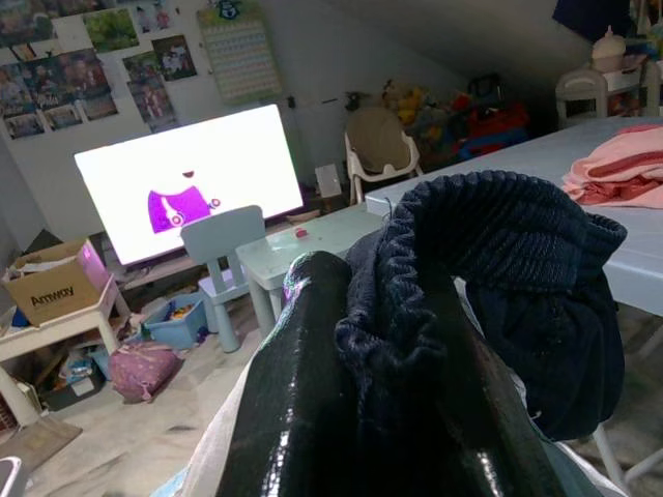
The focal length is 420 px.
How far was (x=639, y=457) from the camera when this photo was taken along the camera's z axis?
38.41 inches

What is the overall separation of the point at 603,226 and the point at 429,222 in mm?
71

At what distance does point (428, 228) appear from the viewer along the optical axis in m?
0.09

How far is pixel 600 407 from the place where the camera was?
0.407ft

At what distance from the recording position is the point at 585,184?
59.5cm

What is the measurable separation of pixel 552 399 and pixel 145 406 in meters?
1.72

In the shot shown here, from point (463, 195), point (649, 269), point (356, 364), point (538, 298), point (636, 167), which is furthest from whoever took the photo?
point (636, 167)

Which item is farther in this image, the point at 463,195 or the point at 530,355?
the point at 530,355

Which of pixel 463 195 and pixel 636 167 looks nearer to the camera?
pixel 463 195

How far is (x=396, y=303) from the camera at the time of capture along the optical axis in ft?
0.21

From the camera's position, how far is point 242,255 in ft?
5.28

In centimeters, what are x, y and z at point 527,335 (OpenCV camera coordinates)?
(5.2, 2.4, 11.4)

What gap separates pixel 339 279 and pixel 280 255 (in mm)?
1446

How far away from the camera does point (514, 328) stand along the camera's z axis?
0.366 ft

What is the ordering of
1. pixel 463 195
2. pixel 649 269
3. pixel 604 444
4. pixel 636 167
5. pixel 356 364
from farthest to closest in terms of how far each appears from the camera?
1. pixel 604 444
2. pixel 636 167
3. pixel 649 269
4. pixel 463 195
5. pixel 356 364

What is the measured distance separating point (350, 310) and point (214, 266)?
67.07 inches

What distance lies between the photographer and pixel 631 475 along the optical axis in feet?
2.60

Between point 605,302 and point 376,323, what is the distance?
0.09 meters

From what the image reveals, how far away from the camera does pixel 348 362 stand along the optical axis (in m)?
0.06

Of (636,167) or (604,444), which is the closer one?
(636,167)

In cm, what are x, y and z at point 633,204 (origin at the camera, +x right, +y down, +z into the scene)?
(39.0, -5.7, 54.4)

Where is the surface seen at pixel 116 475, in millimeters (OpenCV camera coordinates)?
(-662, 692, 1265)
